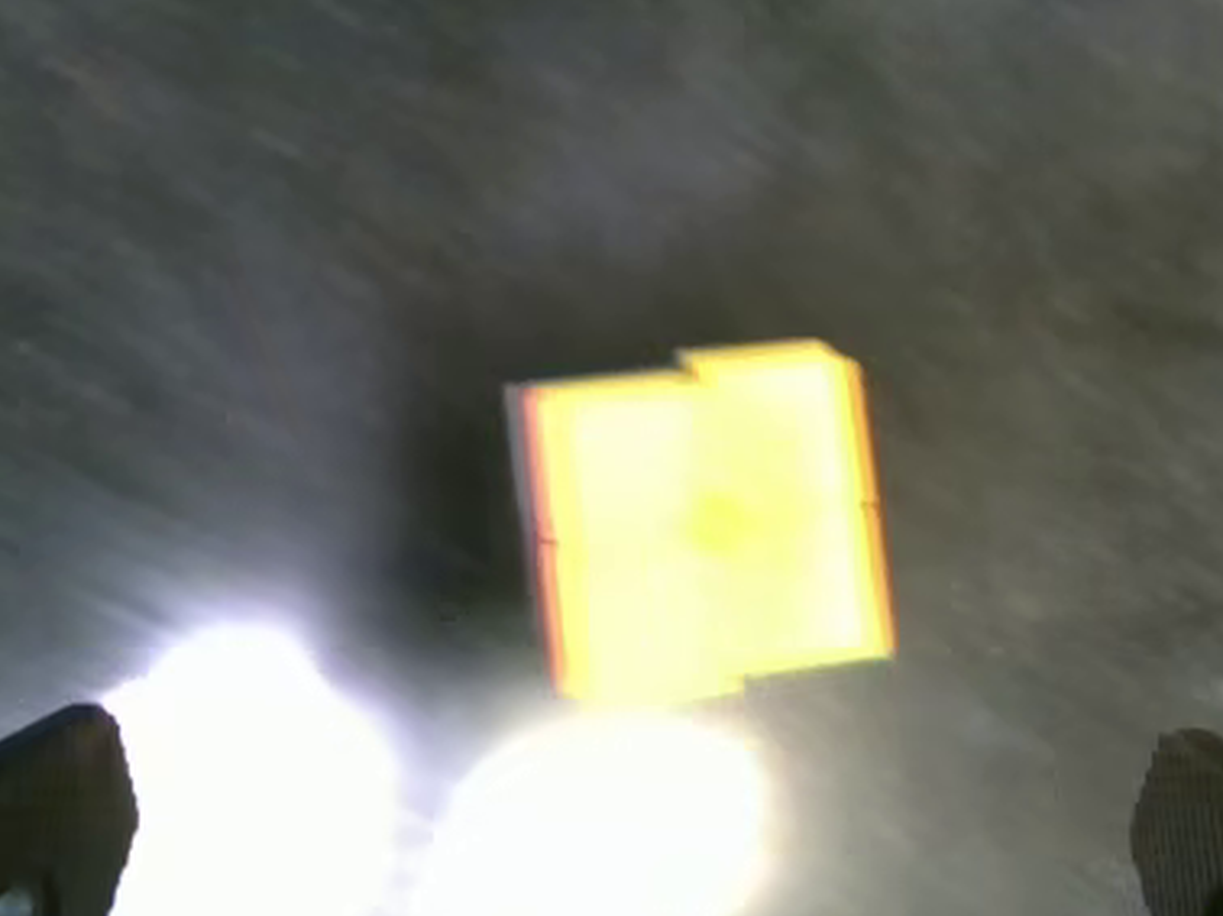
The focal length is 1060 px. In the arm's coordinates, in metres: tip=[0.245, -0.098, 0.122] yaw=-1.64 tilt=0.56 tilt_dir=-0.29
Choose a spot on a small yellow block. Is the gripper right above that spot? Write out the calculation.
Small yellow block: pixel (706, 522)
Going straight down, the gripper lands at: (584, 631)
Error right in the image ≈ 0.019 m
Error up in the image ≈ 0.017 m
Image right, in the arm's axes = (cos(yaw), sin(yaw)) = (cos(-1.64), sin(-1.64)) = (-0.069, -0.998)
Image up, in the arm's axes = (-sin(yaw), cos(yaw)) = (0.998, -0.069)
Move = error right * image right + error up * image up = 0.019 * (-0.069, -0.998) + 0.017 * (0.998, -0.069) = (0.016, -0.020) m
Target = tip + move = (0.245, -0.098) + (0.016, -0.020) = (0.261, -0.118) m
Length of the move = sqrt(0.016^2 + (-0.020)^2) = 0.026 m
Lined up (within 0.02 m)? 0.026 >= 0.02, so no
